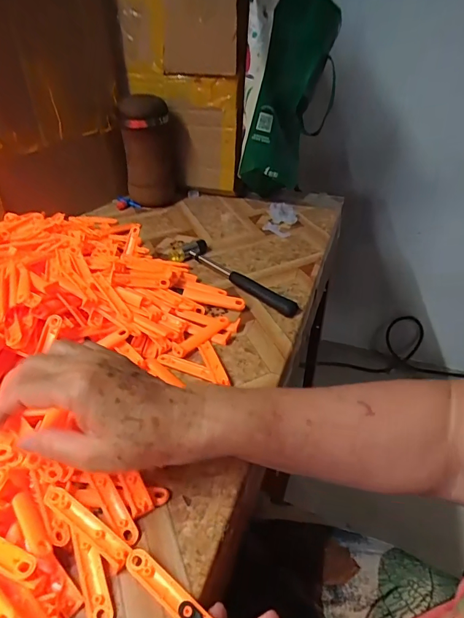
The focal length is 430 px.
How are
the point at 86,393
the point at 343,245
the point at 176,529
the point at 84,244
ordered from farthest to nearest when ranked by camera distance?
the point at 343,245
the point at 84,244
the point at 176,529
the point at 86,393

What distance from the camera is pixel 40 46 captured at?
2.211 feet

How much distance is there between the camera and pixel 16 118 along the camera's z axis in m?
0.66

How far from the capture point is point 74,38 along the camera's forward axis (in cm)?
68.3

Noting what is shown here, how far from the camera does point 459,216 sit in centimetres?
143.2

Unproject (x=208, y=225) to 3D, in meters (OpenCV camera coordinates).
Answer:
(-0.042, -0.152, 0.780)

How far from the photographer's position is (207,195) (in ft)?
2.93

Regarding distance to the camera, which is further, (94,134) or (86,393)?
(94,134)

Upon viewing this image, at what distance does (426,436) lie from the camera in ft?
1.02

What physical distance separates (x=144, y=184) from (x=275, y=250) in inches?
13.30

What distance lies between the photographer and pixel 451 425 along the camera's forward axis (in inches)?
12.18

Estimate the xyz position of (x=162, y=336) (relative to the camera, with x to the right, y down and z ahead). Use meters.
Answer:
(-0.075, 0.030, 0.460)

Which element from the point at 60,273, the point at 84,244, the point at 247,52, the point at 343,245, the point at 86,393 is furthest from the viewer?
the point at 343,245

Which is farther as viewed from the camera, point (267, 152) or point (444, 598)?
point (267, 152)

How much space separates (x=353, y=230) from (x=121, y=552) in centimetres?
121.1

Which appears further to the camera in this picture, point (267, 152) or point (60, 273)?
point (267, 152)

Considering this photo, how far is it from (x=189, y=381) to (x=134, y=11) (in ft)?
2.26

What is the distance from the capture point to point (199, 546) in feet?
0.98

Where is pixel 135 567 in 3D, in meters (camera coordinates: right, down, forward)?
(-0.063, 0.170, 0.281)

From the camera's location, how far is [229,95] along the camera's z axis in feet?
2.71

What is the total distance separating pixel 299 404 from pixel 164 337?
0.19 meters

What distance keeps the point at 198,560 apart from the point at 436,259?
150.9cm

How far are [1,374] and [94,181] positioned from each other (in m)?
0.50
